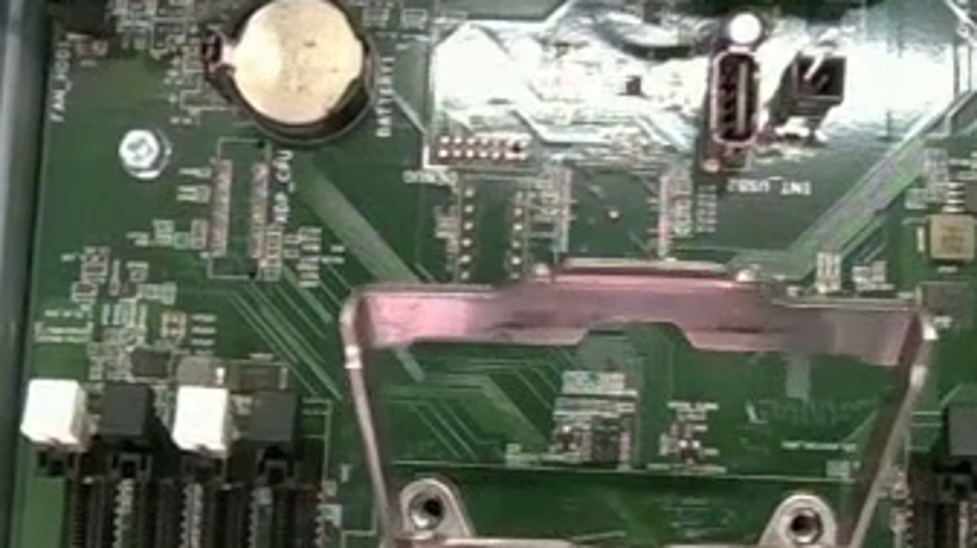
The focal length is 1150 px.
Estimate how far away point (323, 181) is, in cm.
17.5
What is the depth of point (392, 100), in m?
0.18
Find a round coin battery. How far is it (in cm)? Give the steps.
Location: (288, 62)
Edges: (253, 9), (337, 131)
Size in pixels = √((337 - 253)² + (131 - 9)²) = 148 px
True size ≈ 2.2 cm
Distance from the camera = focal length · true size / size in pixels = 1150 · 2.2 / 148 = 17.1 cm
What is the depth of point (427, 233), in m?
0.17
